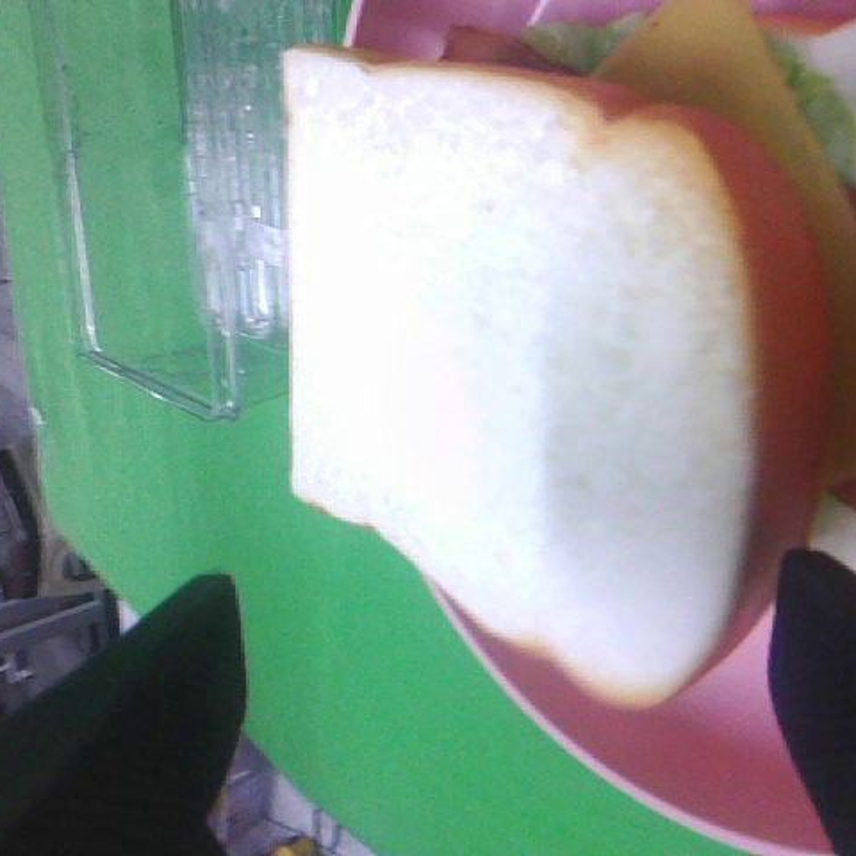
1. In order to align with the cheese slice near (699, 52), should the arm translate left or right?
Hmm, right.
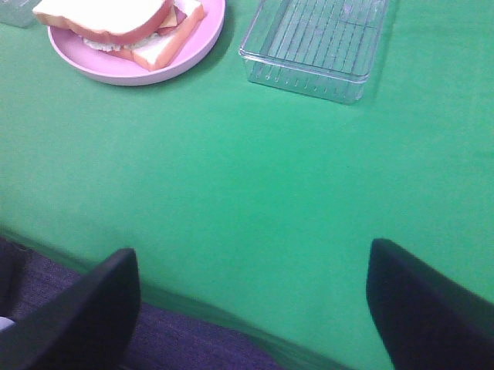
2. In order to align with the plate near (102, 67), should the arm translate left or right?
Hmm, left.
